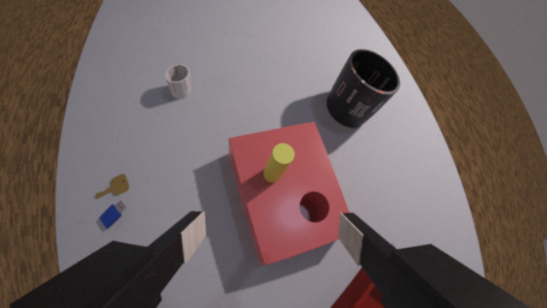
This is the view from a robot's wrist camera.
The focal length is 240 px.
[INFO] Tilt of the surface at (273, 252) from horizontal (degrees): 0
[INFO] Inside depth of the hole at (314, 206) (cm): 4.3
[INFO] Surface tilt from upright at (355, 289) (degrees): 0
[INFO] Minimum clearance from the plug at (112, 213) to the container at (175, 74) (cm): 17.2
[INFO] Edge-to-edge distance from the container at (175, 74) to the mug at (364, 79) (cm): 21.7
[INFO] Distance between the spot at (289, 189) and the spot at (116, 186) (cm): 22.9
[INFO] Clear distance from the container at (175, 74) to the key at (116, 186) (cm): 13.9
